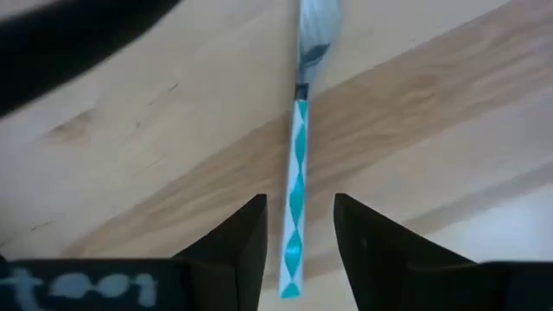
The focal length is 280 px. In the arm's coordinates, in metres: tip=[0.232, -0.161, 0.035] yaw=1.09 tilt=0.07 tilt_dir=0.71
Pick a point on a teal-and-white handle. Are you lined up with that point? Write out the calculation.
Teal-and-white handle: at (290, 281)
Where the gripper would land: (293, 168)
Gap right in the image ≈ -0.001 m
Gap up in the image ≈ -0.072 m
Image right, in the arm's axes = (cos(yaw), sin(yaw)) = (cos(1.09), sin(1.09)) = (0.462, 0.887)
Image up, in the arm's axes = (-sin(yaw), cos(yaw)) = (-0.887, 0.462)
Move = gap right × image right + gap up × image up = -0.001 × (0.462, 0.887) + (-0.072) × (-0.887, 0.462) = (0.063, -0.034) m
New position = tip + move = (0.232, -0.161) + (0.063, -0.034) = (0.295, -0.195) m
Length of the move = √(0.063² + (-0.034)²) = 0.072 m
Lined up (within 0.02 m)? 0.072 ≥ 0.02, so no
